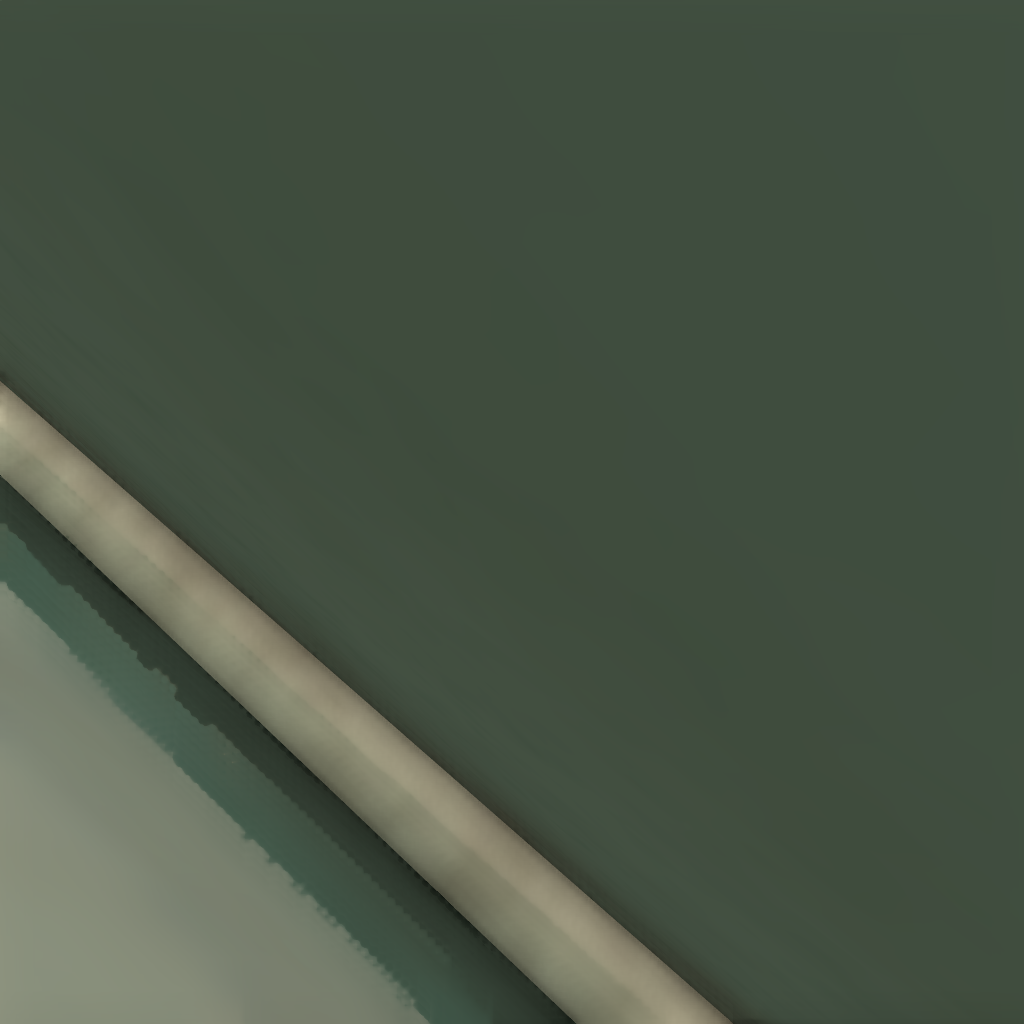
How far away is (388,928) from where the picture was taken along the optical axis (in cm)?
46.2

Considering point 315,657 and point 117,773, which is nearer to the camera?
point 117,773

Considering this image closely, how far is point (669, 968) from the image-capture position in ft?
3.070

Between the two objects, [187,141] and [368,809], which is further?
[368,809]

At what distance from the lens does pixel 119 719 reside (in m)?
0.374

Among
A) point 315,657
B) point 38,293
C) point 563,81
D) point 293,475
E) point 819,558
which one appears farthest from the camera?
point 315,657

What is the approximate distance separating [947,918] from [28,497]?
1397 millimetres

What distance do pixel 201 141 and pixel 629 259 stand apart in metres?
0.079

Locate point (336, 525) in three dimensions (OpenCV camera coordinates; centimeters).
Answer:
(-5.6, 0.4, 29.8)

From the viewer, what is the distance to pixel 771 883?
25.1cm

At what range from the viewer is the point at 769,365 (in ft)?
0.263

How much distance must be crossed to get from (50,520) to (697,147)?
4.602ft

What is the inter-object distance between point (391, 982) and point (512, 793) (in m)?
0.291

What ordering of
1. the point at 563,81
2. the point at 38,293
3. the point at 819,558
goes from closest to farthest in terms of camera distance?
the point at 563,81
the point at 819,558
the point at 38,293

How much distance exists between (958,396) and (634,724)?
6.44 inches

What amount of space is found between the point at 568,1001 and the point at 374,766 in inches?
12.80

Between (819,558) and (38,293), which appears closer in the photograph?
(819,558)

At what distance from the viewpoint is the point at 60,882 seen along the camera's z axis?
17.3 centimetres

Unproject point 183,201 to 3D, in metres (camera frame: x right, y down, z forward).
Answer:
(-0.055, -0.052, 0.157)

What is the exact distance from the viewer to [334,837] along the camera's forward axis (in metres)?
0.638

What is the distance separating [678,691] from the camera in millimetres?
174

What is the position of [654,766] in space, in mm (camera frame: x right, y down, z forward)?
(37, 66, 241)

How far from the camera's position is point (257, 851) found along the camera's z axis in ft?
1.185
